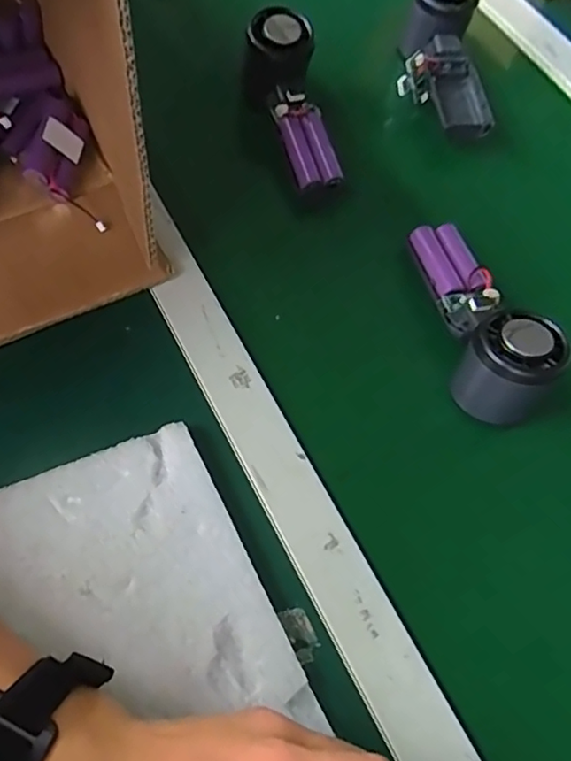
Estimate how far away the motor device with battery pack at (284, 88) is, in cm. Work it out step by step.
Edges: (267, 7), (306, 194)
Actual size ≈ 15.7 cm
Size in pixels = √((306 − 267)² + (194 − 7)²) = 191 px
Focal length ≈ 580 px
Distance from the camera = focal length × actual size / size in pixels = 580 × 15.7 / 191 = 47.7 cm
